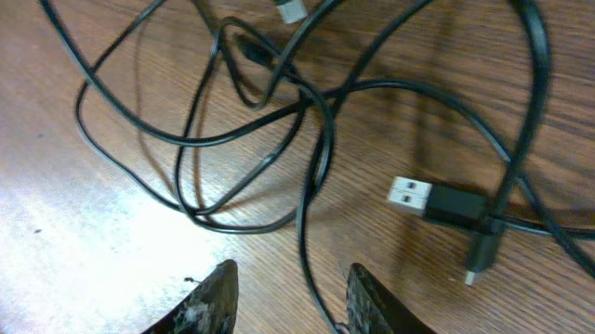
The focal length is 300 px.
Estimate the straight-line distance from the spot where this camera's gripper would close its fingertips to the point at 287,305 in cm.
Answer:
4.9

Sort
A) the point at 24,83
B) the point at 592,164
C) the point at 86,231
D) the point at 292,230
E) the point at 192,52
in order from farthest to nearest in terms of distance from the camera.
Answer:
1. the point at 24,83
2. the point at 86,231
3. the point at 192,52
4. the point at 292,230
5. the point at 592,164

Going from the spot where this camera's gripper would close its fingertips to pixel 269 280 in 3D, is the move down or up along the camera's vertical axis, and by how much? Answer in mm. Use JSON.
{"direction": "down", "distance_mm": 18}

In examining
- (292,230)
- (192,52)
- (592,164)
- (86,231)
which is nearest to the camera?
(592,164)

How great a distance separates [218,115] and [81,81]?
0.497 ft

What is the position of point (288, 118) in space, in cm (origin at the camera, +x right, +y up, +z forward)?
(-0.3, 2.3, 14.4)

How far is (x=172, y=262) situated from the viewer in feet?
0.559

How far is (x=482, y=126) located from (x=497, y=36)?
0.109ft

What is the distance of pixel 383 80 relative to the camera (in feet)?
0.393

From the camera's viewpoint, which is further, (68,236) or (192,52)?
(68,236)

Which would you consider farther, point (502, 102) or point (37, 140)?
point (37, 140)

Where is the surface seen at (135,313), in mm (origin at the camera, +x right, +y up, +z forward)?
(-97, -89, 182)

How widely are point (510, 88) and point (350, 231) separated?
78 millimetres

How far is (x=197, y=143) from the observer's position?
5.84 inches

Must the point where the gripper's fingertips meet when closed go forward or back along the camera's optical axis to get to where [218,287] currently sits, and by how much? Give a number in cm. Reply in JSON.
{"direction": "back", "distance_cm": 2.0}

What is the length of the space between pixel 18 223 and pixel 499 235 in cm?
35.3

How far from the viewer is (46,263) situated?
0.235m

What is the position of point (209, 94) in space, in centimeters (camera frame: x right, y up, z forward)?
(-4.8, 4.1, 17.0)

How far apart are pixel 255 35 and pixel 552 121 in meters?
0.130

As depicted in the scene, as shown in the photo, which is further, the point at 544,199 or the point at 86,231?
the point at 86,231

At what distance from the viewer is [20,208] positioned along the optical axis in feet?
0.868

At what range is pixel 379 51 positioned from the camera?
12.6 centimetres

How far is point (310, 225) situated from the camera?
13.3cm

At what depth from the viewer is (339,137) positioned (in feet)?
0.428

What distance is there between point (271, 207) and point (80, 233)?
0.165 meters

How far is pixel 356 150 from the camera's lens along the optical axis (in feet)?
0.416

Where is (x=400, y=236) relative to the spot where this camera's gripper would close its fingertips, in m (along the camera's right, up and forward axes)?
(0.040, 0.008, 0.020)
